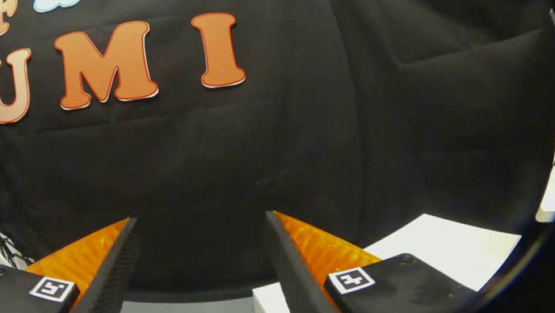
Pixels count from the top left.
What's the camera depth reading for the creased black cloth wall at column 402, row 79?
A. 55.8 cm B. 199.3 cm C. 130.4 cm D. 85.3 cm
D.
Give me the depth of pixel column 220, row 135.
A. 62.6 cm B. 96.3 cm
B.
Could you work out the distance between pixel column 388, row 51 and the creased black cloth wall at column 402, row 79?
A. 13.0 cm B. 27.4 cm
A.
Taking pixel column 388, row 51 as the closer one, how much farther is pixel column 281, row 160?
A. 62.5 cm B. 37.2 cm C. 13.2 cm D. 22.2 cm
D.
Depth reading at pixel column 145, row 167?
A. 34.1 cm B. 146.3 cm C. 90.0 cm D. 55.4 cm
C.
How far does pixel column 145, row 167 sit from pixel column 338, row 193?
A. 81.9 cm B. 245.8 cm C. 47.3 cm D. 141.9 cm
A.
